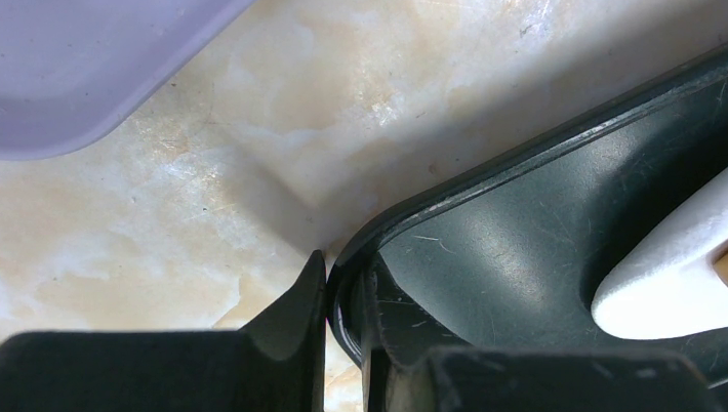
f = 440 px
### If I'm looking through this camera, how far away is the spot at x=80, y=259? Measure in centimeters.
approximately 13.5cm

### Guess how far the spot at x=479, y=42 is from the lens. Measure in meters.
approximately 0.121m

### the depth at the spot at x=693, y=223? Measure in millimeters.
approximately 148mm

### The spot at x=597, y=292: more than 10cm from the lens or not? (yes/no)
yes

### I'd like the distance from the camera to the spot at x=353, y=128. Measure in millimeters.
approximately 128mm

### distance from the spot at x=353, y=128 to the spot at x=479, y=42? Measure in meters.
approximately 0.041m

